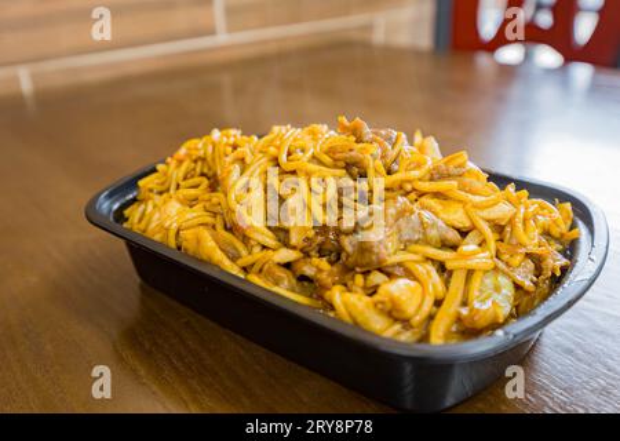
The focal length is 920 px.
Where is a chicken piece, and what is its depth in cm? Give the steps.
Location: (418, 225)
Edge pixels: (386, 210), (459, 244)
Apparent span = sqrt((459 - 386)**2 + (244 - 210)**2) = 81 px
Real span ~ 3.7 cm
Distance = focal length * real span / apparent span = 920 * 3.7 / 81 = 42.0 cm
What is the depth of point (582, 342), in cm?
43.6
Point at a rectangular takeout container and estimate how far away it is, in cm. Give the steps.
Location: (342, 339)
Edge pixels: (86, 215), (565, 310)
Apparent span = sqrt((565 - 86)**2 + (310 - 215)**2) = 488 px
Real span ~ 20.7 cm
Distance = focal length * real span / apparent span = 920 * 20.7 / 488 = 39.0 cm
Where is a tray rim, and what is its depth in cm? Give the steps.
Location: (361, 335)
Edge pixels: (88, 219), (580, 298)
Apparent span = sqrt((580 - 88)**2 + (298 - 219)**2) = 498 px
Real span ~ 20.1 cm
Distance = focal length * real span / apparent span = 920 * 20.1 / 498 = 37.1 cm
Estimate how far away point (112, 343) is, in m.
0.447
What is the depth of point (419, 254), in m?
0.412
